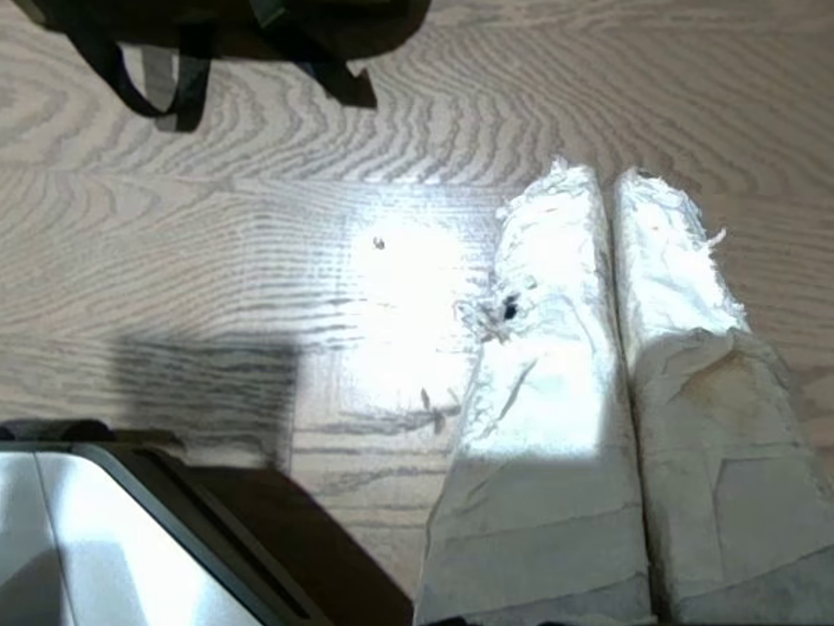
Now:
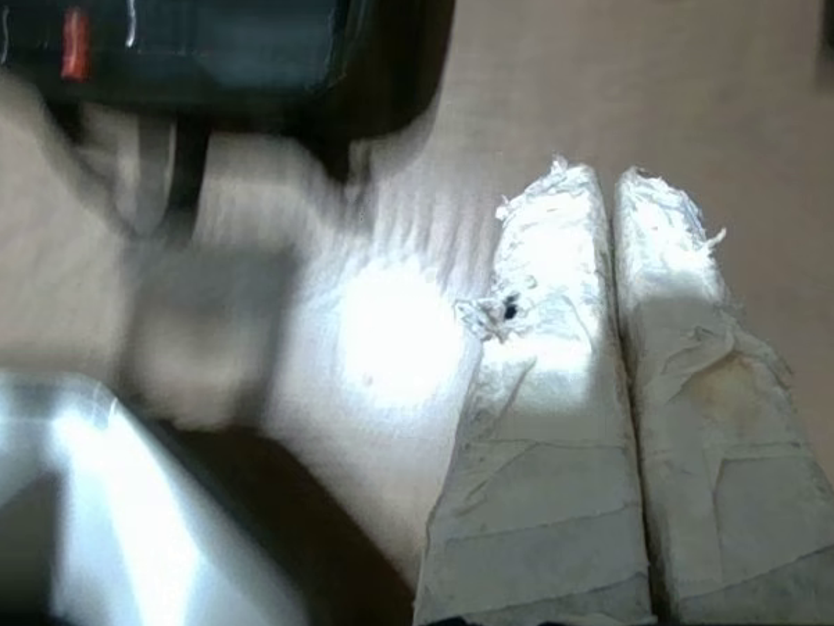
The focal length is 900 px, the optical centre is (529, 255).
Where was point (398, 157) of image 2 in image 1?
[399, 32]
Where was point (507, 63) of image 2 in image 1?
out of view
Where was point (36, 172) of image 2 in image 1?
[48, 65]
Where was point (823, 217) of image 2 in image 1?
[815, 68]
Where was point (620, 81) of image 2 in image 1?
out of view
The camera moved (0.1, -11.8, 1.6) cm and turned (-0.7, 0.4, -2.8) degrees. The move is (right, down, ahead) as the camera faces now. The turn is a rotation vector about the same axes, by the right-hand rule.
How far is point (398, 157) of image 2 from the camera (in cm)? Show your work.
Same point in image 1: (399, 32)
Lens distortion: small
Corrected for the turn = (399, 32) rotated by (0.7, -0.4, 2.8) degrees = (404, 14)
Disparity in y = 14 - 157 = -143 px
Pixels from centre = 14 - 255 = -241 px
Depth = (focal length · move down - pixels from centre · move ahead) / disparity = (900 · (-11.8) - (-241) · 1.6) / (-143) = (-10620 - (-385.6)) / (-143) = -10234.4 / (-143) = 71.6 cm
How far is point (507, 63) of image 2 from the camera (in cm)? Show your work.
Same point in image 1: out of view, so can't triangulate
Depth ≈ 72.8 cm
